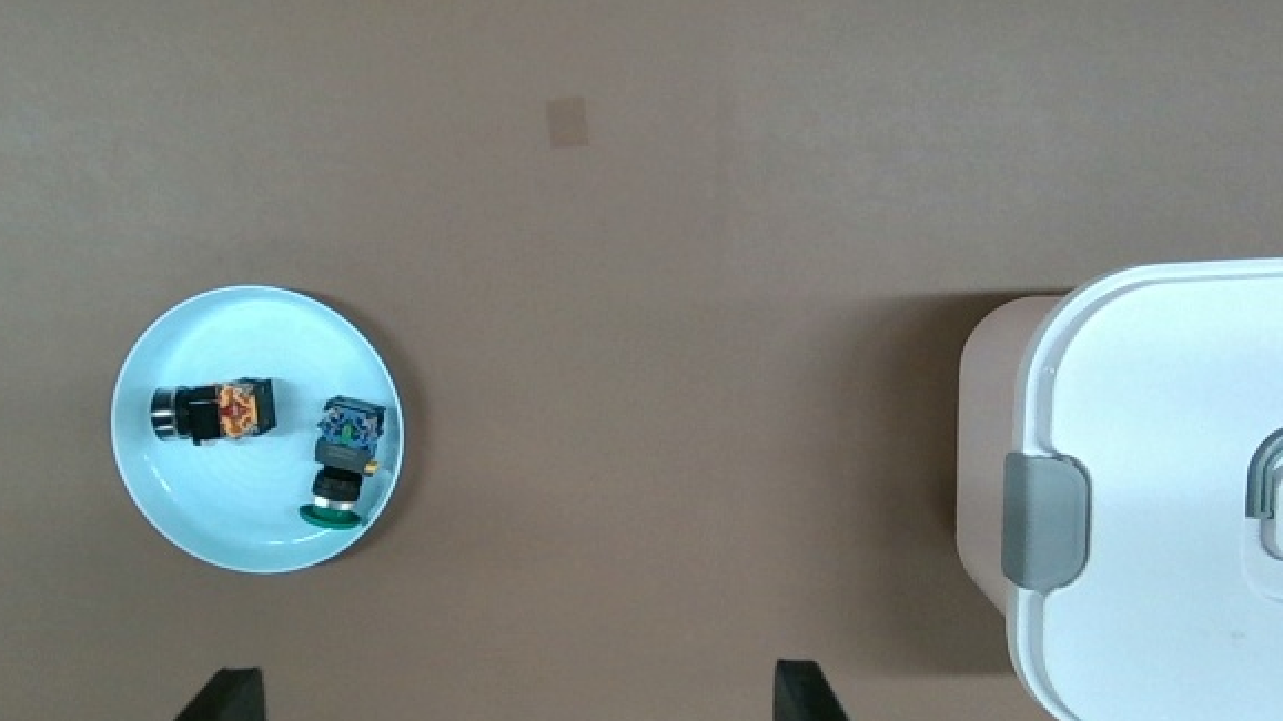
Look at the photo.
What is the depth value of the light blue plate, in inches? Approx. 22.2 in.
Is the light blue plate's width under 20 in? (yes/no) Yes.
